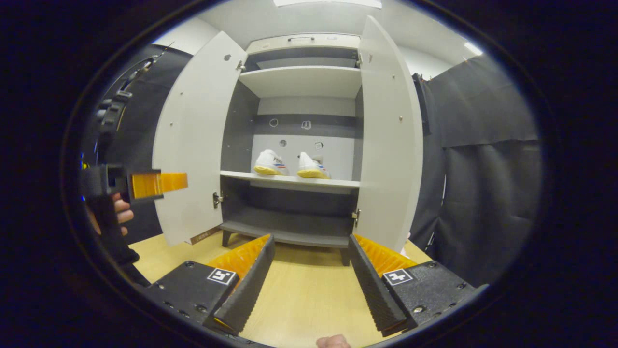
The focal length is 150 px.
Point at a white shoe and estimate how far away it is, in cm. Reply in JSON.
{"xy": [269, 163], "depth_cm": 44.3}
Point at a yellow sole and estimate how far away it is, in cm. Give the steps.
Pixel: (312, 173)
Opposite edges: (297, 172), (325, 174)
Apparent size = √((325 − 297)² + (174 − 172)²) = 28 px
Actual size ≈ 8.2 cm
Depth = focal length × actual size / apparent size = 150 × 8.2 / 28 = 43.9 cm
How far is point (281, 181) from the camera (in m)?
0.460
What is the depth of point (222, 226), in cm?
42.2
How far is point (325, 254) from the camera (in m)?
0.489
